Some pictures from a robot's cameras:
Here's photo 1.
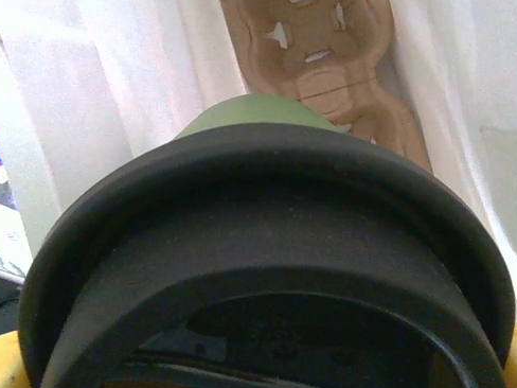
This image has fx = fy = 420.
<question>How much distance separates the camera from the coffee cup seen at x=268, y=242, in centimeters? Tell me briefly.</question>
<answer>Estimated at 5.2 centimetres.</answer>
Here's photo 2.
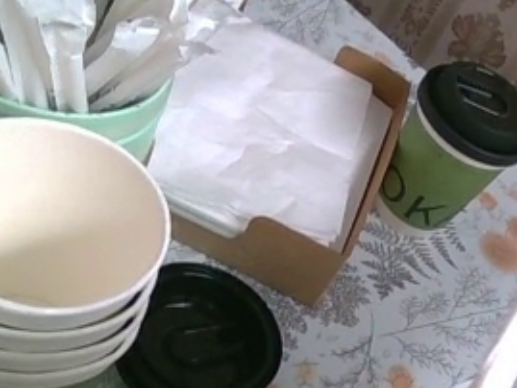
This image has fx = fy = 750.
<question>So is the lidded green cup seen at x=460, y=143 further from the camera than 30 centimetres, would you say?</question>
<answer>yep</answer>
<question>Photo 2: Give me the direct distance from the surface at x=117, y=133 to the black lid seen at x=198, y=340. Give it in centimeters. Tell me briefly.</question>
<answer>Somewhere around 14.3 centimetres.</answer>
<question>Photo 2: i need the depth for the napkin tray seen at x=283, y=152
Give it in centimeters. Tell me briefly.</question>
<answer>The depth is 51.9 centimetres.</answer>
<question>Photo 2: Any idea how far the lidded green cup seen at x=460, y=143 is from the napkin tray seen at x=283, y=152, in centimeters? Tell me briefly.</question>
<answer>I'd say 11.9 centimetres.</answer>
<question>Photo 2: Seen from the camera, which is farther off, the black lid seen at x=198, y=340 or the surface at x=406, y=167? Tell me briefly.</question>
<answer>The surface at x=406, y=167 is farther.</answer>
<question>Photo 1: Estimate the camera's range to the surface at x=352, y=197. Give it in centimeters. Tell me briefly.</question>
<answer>Close to 6.2 centimetres.</answer>
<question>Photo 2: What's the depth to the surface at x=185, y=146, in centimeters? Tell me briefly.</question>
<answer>Looks like 49.4 centimetres.</answer>
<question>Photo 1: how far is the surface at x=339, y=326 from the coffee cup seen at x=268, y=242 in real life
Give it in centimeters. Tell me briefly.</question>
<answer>It comes to 2.2 centimetres.</answer>
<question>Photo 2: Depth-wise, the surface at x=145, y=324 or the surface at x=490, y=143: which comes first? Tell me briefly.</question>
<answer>The surface at x=145, y=324.</answer>
